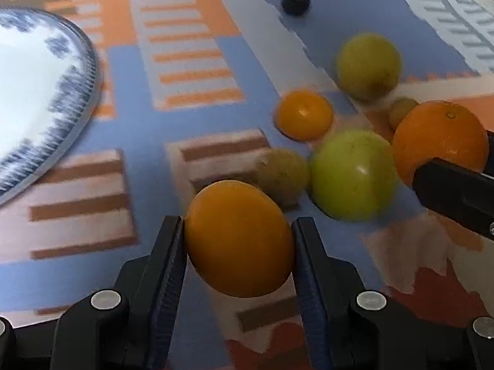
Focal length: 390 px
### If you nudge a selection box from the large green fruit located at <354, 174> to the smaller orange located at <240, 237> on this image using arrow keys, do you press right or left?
Left.

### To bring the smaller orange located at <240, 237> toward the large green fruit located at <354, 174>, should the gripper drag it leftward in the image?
No.

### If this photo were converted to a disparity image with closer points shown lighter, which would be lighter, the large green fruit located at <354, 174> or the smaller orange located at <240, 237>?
The smaller orange.

